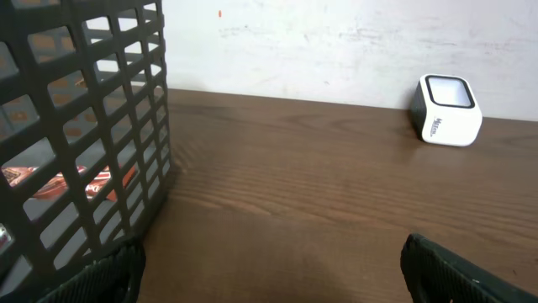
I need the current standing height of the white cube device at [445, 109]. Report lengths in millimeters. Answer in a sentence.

In this pose, the height of the white cube device at [445, 109] is 85 mm.

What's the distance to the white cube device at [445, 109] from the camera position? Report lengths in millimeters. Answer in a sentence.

The camera is separated from the white cube device at [445, 109] by 435 mm.

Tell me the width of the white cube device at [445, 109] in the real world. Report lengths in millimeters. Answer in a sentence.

The white cube device at [445, 109] has a width of 121 mm.

